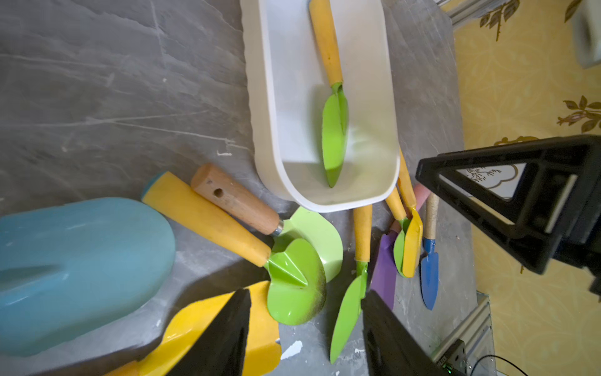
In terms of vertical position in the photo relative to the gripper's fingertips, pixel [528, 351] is further down.
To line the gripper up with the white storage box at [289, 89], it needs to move 13 mm to the left.
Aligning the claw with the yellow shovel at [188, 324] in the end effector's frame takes 85 mm to the left and 73 mm down.
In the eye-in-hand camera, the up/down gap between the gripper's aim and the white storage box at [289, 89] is 69 mm up.
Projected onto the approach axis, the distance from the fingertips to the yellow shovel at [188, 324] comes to 34 mm.
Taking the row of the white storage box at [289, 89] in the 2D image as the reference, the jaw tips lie below it.
